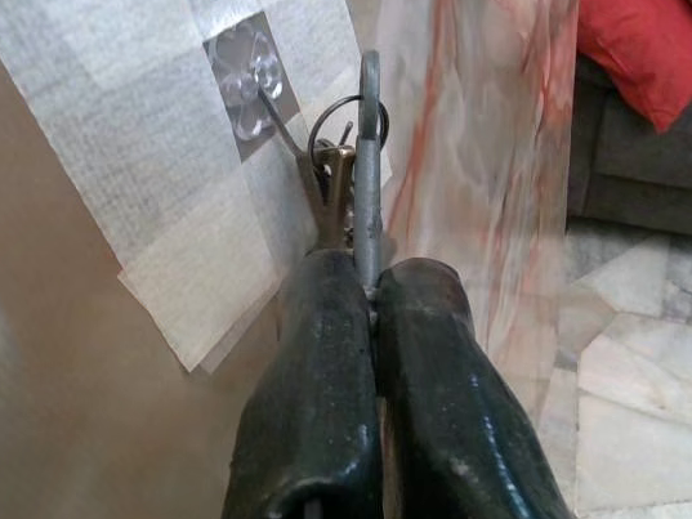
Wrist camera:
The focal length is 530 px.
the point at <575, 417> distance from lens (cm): 97.2
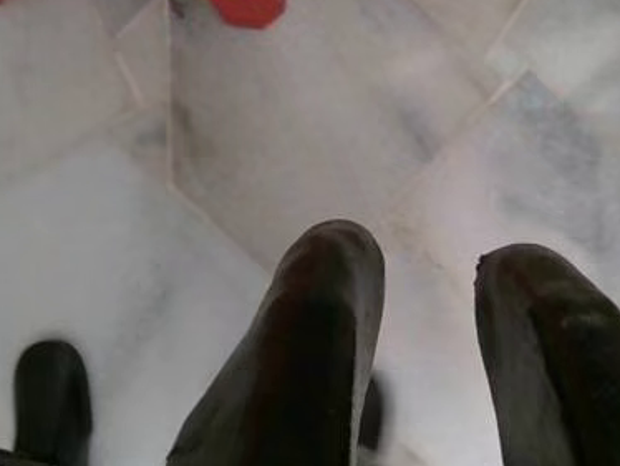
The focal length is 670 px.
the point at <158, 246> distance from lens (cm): 68.9
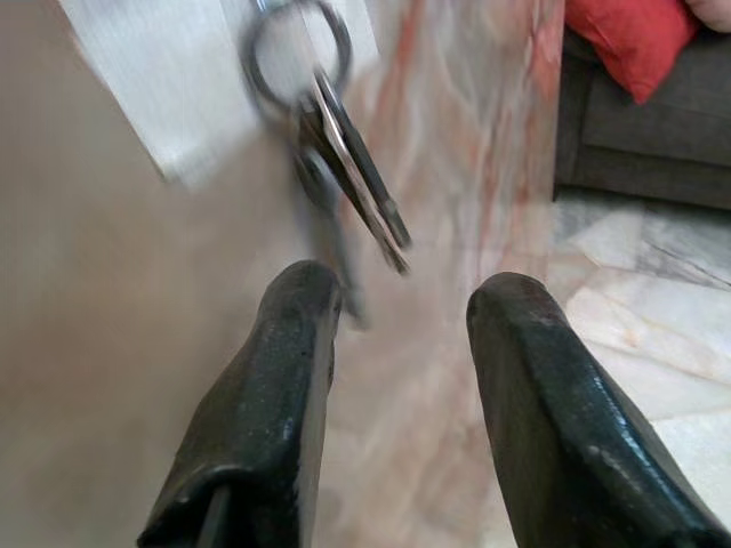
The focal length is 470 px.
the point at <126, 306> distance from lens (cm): 9.5
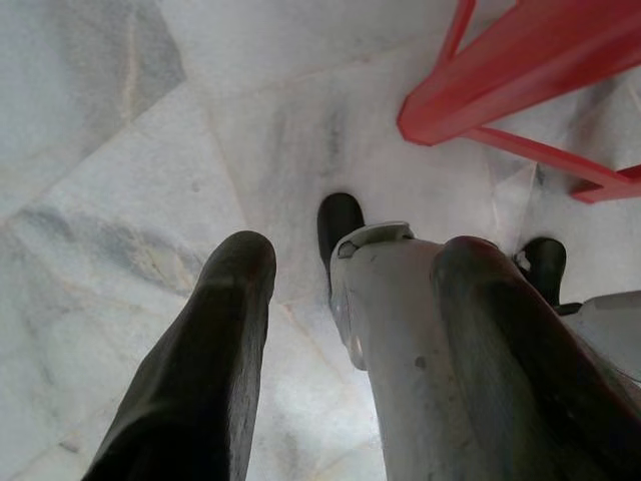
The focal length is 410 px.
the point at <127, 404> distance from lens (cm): 6.1
